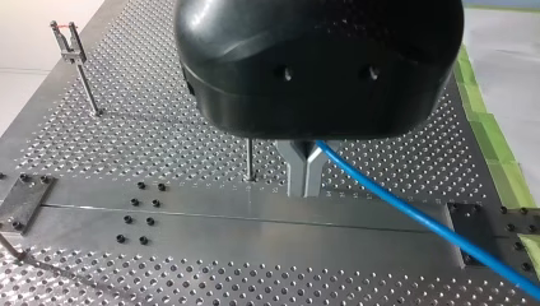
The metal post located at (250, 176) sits 58.5 cm from the camera.
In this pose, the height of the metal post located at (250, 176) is 6.2 cm.
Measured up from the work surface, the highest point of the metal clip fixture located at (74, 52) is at 16.2 cm.
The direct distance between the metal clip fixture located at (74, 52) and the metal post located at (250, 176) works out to 32.4 cm.
